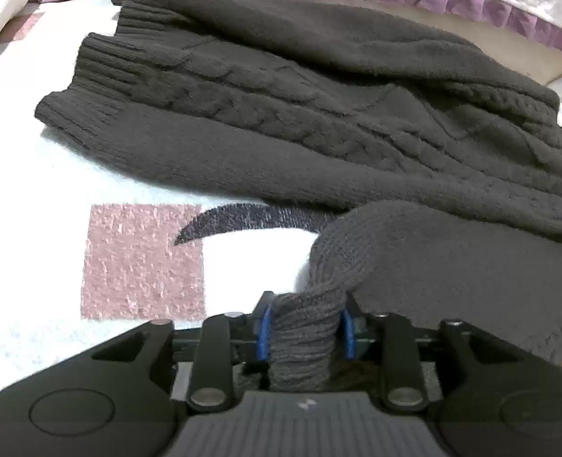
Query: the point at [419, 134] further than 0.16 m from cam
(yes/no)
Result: yes
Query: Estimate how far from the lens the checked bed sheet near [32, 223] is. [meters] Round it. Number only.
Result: 0.15
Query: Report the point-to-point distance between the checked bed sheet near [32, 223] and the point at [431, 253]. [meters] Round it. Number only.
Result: 0.24
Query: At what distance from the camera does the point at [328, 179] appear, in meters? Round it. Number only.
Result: 0.20
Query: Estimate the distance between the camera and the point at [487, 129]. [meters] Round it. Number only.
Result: 0.26
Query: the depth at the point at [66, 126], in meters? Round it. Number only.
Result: 0.18
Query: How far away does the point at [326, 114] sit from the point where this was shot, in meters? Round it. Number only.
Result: 0.22
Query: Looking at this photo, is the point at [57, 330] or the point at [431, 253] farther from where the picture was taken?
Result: point at [431, 253]
